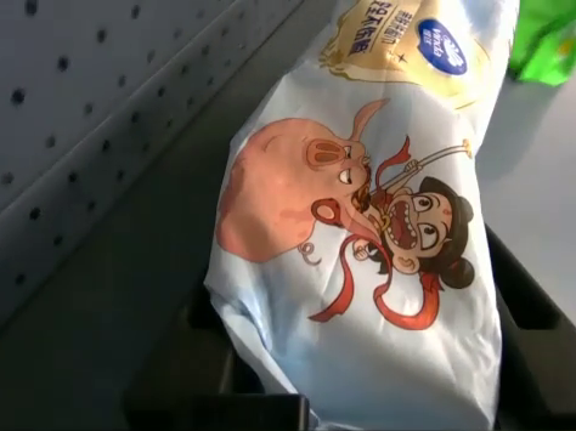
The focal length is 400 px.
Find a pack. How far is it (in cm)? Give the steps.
Position in the image: (376, 231)
Edge pixels: (219, 204), (481, 218)
Size in the image = √((481 − 219)² + (218 − 204)²) = 262 px
Actual size ≈ 6.8 cm
Depth = focal length × actual size ÷ size in the image = 400 × 6.8 ÷ 262 = 10.4 cm
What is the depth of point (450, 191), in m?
0.10
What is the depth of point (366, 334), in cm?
8.6
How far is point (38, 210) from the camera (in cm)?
19.8
